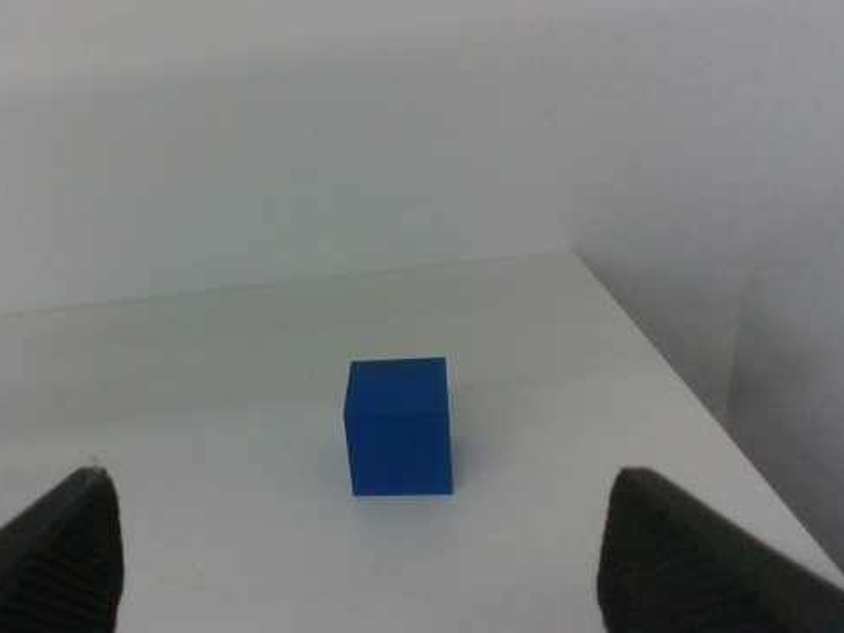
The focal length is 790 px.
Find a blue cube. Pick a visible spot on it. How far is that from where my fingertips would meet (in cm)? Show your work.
Where the fingertips would meet: pixel (355, 534), depth ~ 11.9 cm
Blue cube: pixel (398, 424), depth ~ 37.0 cm
Forward = object depth - fingertip depth = 37.0 - 11.9 = 25.1 cm
Right of the fingertips ~ 3.5 cm
Down from the fingertips ~ 1.6 cm
Total distance = sqrt(forward**2 + right**2 + down**2) = sqrt(25.1**2 + 3.5**2 + 1.6**2) = 25.4 cm
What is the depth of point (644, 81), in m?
0.578
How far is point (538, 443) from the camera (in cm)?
41.8
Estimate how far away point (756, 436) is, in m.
0.652
